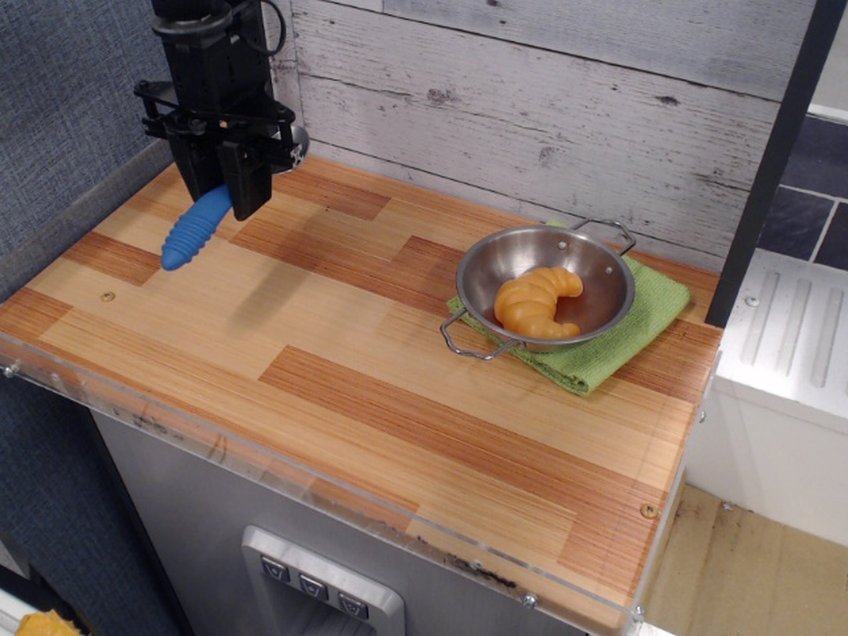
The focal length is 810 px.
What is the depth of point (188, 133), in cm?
43.8
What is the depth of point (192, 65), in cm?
40.2
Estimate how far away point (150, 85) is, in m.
0.445
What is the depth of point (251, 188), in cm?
43.7
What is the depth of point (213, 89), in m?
0.407
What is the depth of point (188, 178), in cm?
45.2
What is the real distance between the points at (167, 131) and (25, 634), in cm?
26.9
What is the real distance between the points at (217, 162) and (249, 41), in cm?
7.5
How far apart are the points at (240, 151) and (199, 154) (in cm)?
4.0
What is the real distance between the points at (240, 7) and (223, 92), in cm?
4.3
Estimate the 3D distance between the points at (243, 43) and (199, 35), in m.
0.034
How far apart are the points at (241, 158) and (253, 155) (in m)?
0.009
